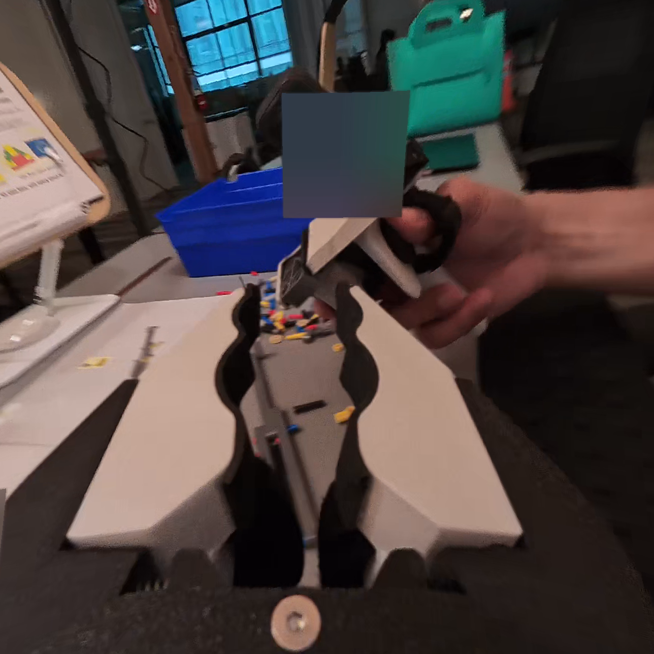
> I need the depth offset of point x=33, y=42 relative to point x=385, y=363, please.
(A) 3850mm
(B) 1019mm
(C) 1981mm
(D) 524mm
A
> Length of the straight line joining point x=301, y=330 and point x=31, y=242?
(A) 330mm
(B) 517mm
A
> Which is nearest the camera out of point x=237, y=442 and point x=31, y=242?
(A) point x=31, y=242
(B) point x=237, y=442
B
